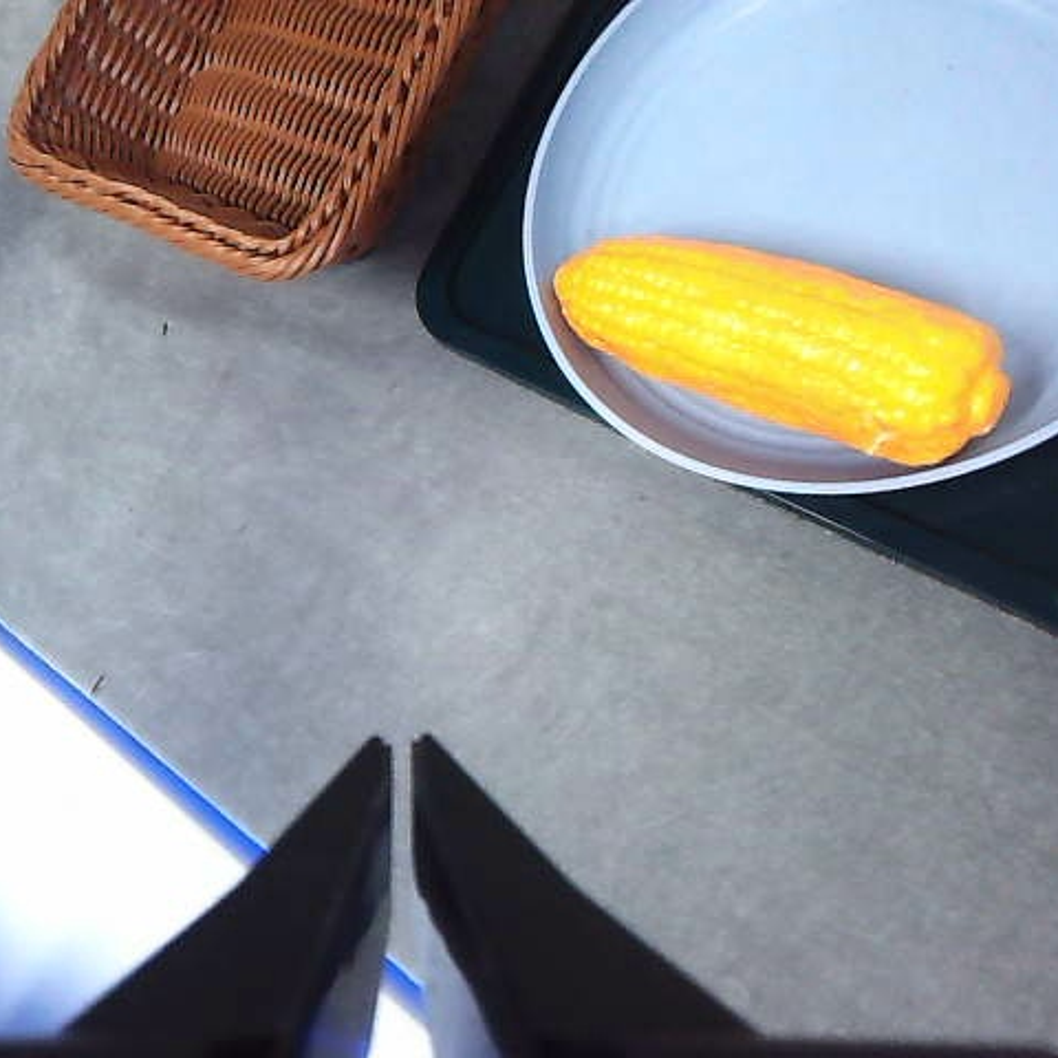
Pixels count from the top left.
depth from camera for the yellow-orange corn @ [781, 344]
Approximately 27.7 cm.
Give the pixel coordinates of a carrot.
This image doesn't seem to have a carrot in it.
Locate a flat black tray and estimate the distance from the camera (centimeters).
[479, 289], 37.2 cm
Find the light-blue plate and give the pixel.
[735, 133]
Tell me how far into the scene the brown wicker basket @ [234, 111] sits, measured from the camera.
I'd estimate 43.2 cm.
